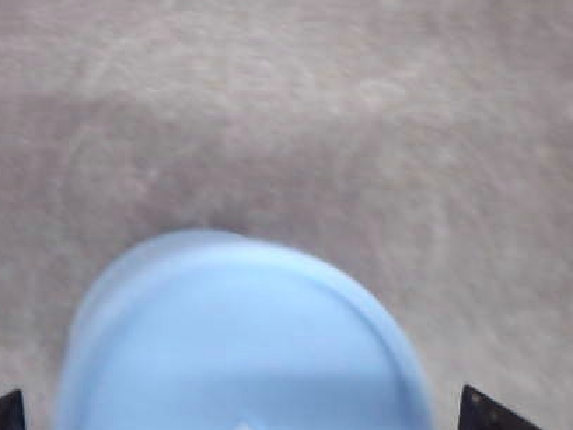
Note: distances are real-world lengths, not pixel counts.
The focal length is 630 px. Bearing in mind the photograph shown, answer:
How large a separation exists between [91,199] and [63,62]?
1.78 inches

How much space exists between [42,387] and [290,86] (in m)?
0.13

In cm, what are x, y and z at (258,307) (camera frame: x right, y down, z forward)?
(-0.4, 1.4, 9.6)

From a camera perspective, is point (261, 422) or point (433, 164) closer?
point (261, 422)

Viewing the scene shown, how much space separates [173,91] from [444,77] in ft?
0.30

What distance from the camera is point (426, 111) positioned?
0.22 metres

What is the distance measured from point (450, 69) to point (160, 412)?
0.17 m

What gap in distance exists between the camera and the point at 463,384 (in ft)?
0.70

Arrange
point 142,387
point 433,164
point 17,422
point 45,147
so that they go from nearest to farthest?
point 142,387
point 17,422
point 45,147
point 433,164

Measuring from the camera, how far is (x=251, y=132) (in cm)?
21.2

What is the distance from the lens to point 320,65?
8.65 inches

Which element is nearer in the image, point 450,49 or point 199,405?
point 199,405

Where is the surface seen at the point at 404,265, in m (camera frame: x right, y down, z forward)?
(0.039, 0.017, 0.215)

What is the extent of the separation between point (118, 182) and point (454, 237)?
11.3cm

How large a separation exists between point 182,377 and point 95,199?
0.12 metres

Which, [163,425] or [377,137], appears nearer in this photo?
[163,425]

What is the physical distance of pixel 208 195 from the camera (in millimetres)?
207

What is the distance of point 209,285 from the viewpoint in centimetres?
9.5

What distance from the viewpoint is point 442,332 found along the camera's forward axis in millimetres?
214

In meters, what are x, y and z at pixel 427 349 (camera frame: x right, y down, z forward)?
(0.047, 0.045, 0.212)

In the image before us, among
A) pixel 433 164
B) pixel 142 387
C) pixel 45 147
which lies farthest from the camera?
pixel 433 164

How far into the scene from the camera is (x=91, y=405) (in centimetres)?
8.9

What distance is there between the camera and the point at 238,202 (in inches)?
8.20
